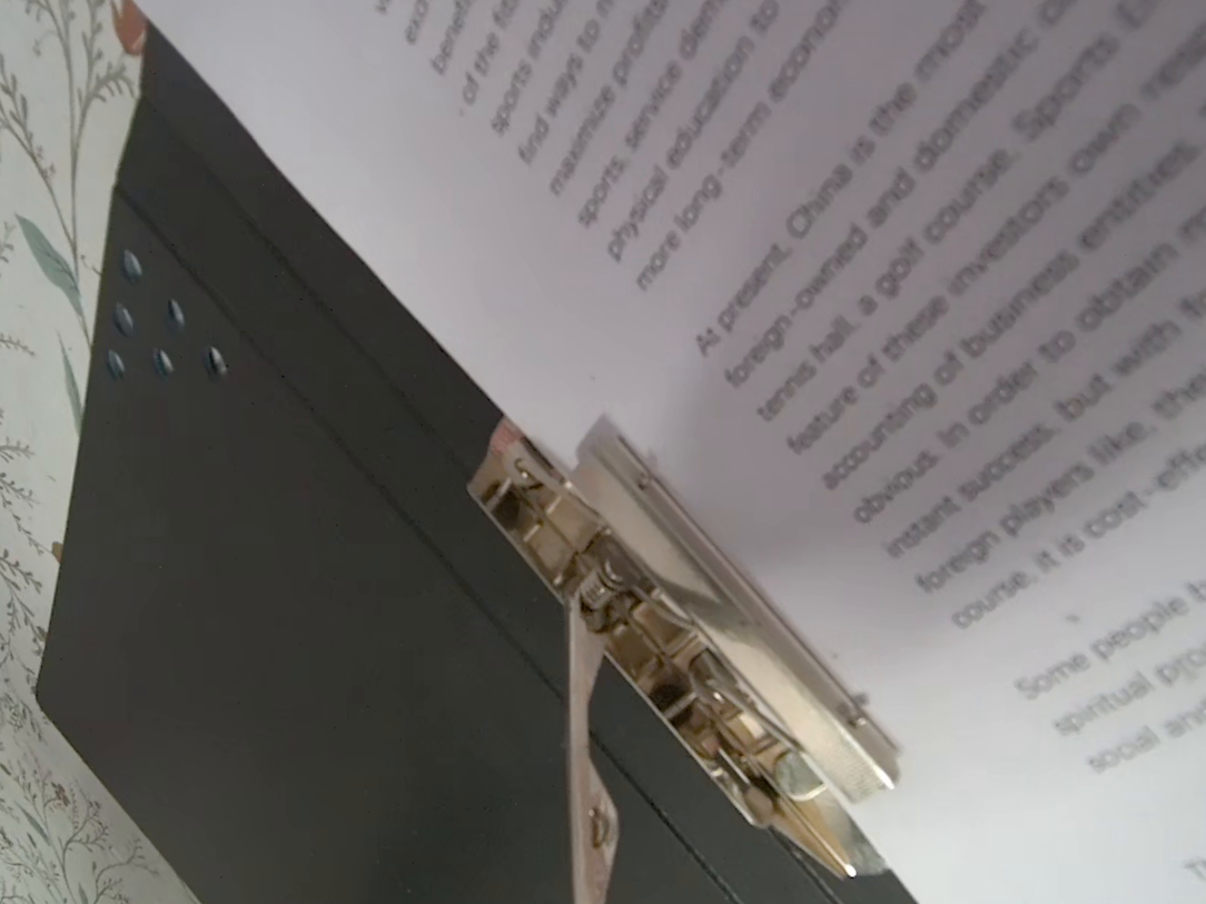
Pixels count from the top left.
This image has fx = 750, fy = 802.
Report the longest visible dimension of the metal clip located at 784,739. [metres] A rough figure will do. about 0.08 m
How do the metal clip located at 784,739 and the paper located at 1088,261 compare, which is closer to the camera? the paper
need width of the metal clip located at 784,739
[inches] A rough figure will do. about 1 in
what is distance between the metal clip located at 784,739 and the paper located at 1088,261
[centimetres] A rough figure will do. about 7 cm
